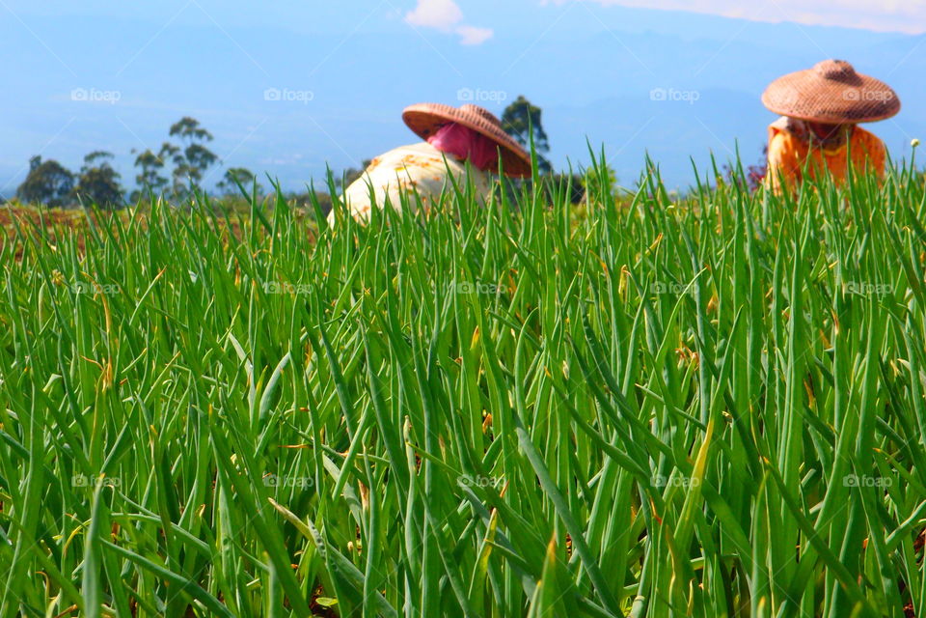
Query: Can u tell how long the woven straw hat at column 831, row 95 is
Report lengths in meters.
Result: 0.45 metres
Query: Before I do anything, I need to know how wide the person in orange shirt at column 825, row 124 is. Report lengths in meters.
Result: 0.46 metres
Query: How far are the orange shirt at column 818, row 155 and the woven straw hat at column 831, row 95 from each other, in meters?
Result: 0.20 metres
